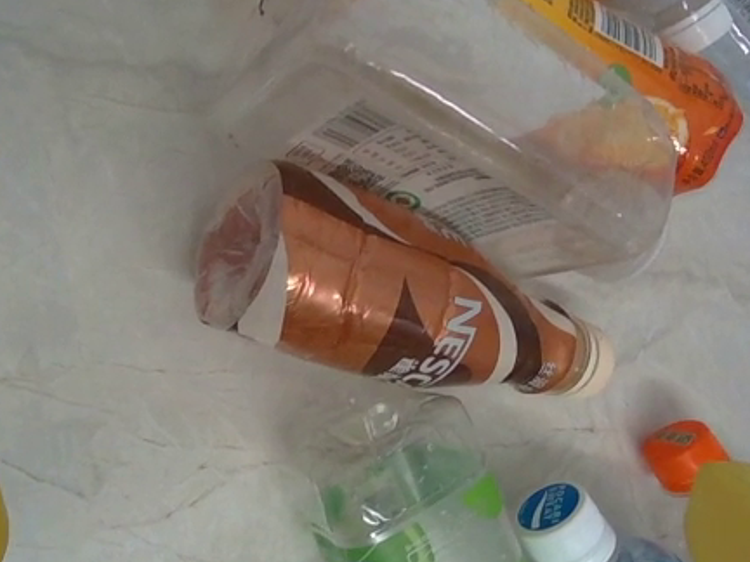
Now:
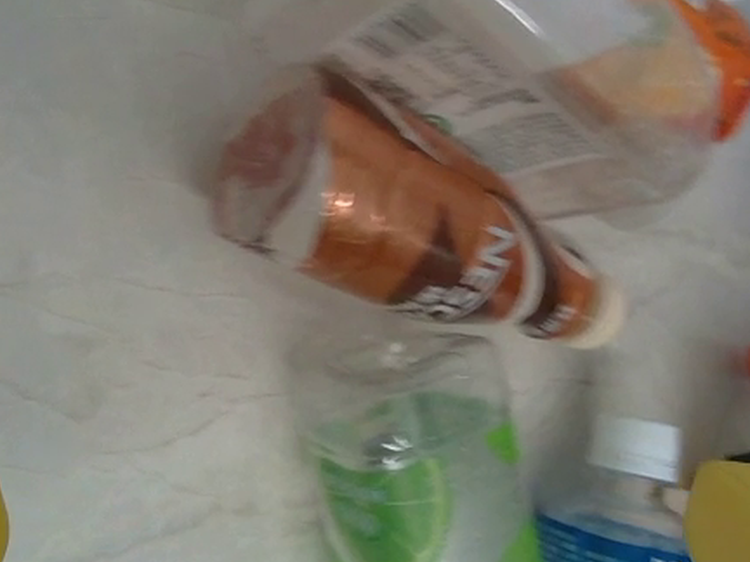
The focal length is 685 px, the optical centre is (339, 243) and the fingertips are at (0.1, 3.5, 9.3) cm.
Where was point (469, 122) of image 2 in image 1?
[435, 196]
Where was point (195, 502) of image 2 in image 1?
out of view
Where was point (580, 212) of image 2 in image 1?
[560, 269]
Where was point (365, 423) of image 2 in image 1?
[345, 494]
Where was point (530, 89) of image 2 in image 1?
[478, 168]
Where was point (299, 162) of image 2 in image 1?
[265, 254]
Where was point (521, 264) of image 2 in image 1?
[496, 328]
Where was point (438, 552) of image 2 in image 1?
out of view
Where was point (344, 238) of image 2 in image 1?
[308, 323]
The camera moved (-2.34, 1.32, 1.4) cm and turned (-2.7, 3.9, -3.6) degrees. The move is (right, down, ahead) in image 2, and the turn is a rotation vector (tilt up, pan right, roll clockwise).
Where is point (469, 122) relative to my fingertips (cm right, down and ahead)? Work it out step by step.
In image 1: (435, 196)
Lens distortion: small
With the camera's turn undone = (435, 196) rotated by (2.7, -3.9, 3.6) degrees = (392, 169)
Shift in x = 392 - 469 = -77 px
Pixels from centre = 392 - 339 = 53 px
Depth = (focal length × move right - pixels from centre × move ahead) / shift = (685 × (-2.34) - 53 × 1.4) / (-77) = (-1602.9 - 74.2) / (-77) = -1677.1 / (-77) = 21.8 cm
Right of the camera = (x - centre x) × depth / focal length = (469 - 339) × 21.8 / 685 = 4.1 cm
Down from the camera = (y - centre y) × depth / focal length = (122 - 243) × 21.8 / 685 = -3.9 cm
From the fingertips = (right, down, depth) - fingertips = (4.1, -3.9, 21.8) - (0.1, 3.5, 9.3) = (4.0, -7.4, 12.5) cm
Between the fingers? no
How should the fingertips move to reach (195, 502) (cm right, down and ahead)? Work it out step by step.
In image 1: out of view, so can't triangulate
Estimated depth ≈ 21.2 cm
Right of the camera = (x - centre x) × depth / focal length = (195 - 339) × 21.2 / 685 = -4.5 cm
Down from the camera = (y - centre y) × depth / focal length = (502 - 243) × 21.2 / 685 = 8.0 cm
From the fingertips = (right, down, depth) - fingertips = (-4.5, 8.0, 21.2) - (0.1, 3.5, 9.3) = (-4.6, 4.5, 11.9) cm
Between the fingers? no
